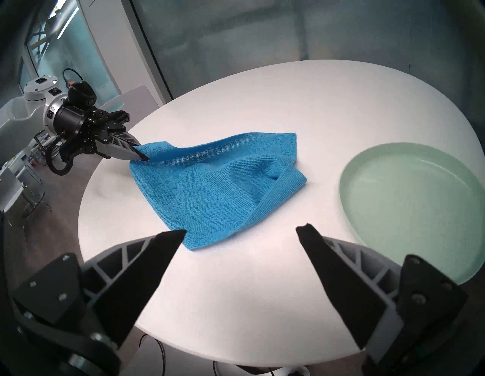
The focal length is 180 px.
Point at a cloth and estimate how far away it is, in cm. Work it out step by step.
Position in the image: (213, 189)
Opposite edges: (148, 201), (294, 166)
Size in the image = √((294 − 148)² + (201 − 166)²) = 150 px
Actual size ≈ 20.7 cm
Distance = focal length × actual size / size in the image = 180 × 20.7 / 150 = 24.8 cm
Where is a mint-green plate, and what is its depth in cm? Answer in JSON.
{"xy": [410, 199], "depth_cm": 17.5}
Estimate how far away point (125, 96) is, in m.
0.945
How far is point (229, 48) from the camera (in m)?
0.871
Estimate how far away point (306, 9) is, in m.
0.608
